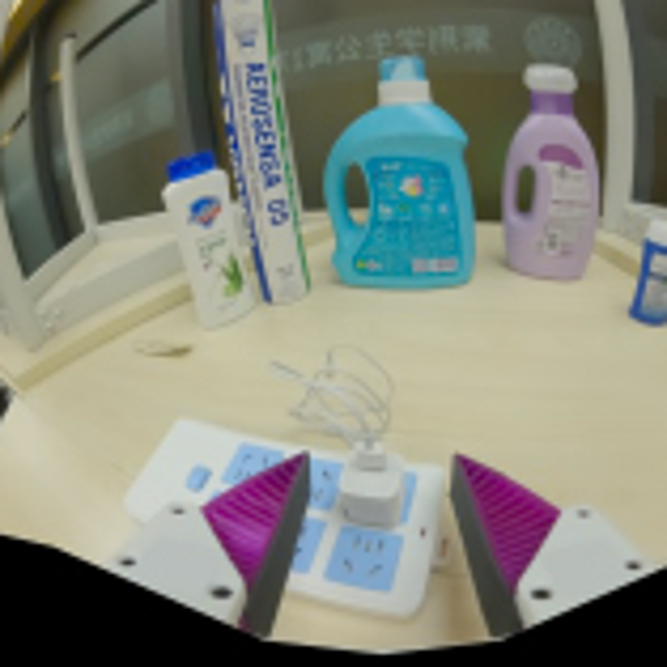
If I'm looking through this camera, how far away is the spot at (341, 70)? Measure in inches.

25.3 inches

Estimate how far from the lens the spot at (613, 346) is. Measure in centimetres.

29.3 centimetres

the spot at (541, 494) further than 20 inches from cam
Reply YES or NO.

NO

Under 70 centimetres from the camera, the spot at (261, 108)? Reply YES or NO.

YES

